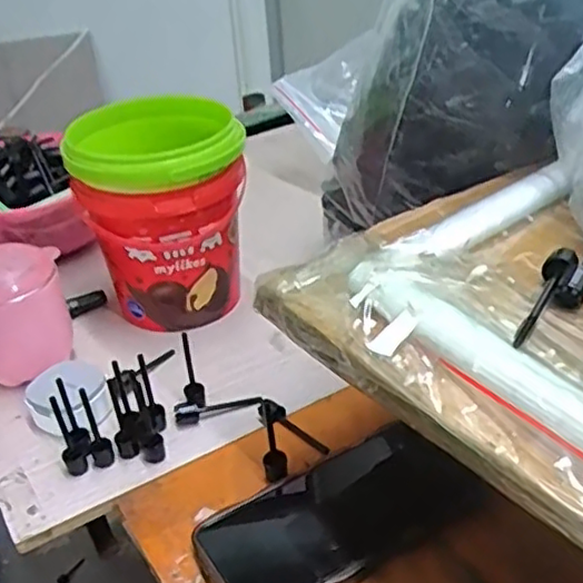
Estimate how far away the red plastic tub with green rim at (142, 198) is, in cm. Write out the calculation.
Opposite edges: (157, 95), (155, 331)
True size ≈ 19.4 cm
Size in pixels = sqrt((157 - 155)^2 + (331 - 95)^2) = 236 px
Focal length ≈ 700 px
Depth = focal length * true size / size in pixels = 700 * 19.4 / 236 = 57.5 cm
